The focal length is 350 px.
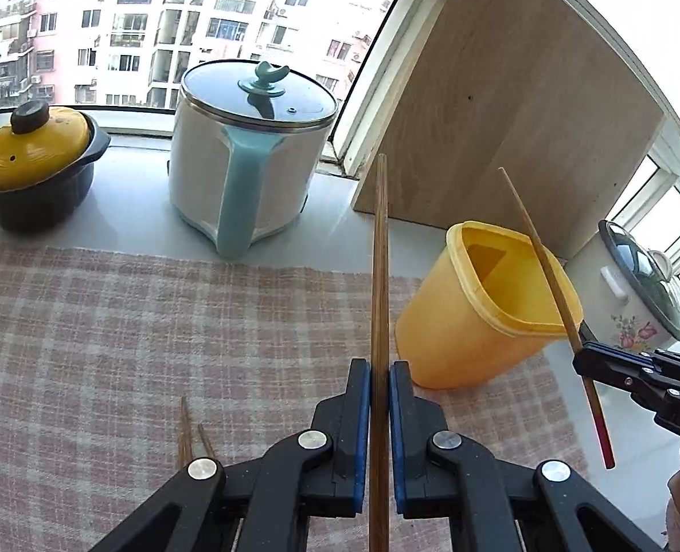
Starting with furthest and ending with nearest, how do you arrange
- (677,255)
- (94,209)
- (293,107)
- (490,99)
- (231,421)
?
(677,255) > (490,99) > (94,209) > (293,107) > (231,421)

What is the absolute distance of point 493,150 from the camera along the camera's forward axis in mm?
456

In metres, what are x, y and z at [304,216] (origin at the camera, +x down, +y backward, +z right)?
(-0.076, -0.448, -0.046)

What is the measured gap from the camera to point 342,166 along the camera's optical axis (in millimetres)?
551

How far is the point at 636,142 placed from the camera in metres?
0.470

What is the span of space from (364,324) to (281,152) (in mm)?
190

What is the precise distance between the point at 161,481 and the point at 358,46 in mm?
557

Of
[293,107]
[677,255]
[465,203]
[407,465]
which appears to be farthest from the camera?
[677,255]

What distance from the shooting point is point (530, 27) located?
0.326 m

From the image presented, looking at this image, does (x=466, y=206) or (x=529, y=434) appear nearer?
(x=529, y=434)

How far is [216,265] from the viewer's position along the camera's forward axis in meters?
0.349

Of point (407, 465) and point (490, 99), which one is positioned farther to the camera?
point (490, 99)

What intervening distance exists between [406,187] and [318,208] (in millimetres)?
127

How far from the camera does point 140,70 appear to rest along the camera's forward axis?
15.49 inches

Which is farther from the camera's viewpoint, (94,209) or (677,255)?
(677,255)

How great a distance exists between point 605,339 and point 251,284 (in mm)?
531

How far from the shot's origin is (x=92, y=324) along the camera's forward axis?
0.845 feet

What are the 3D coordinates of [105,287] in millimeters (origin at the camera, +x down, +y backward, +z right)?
(10, -284, -225)

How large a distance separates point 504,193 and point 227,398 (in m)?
0.493

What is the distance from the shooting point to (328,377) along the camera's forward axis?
1.028 ft

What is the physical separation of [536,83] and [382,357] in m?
0.474

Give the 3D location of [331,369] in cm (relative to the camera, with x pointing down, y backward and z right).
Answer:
(8.6, -32.0, -0.9)

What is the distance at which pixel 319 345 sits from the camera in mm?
331
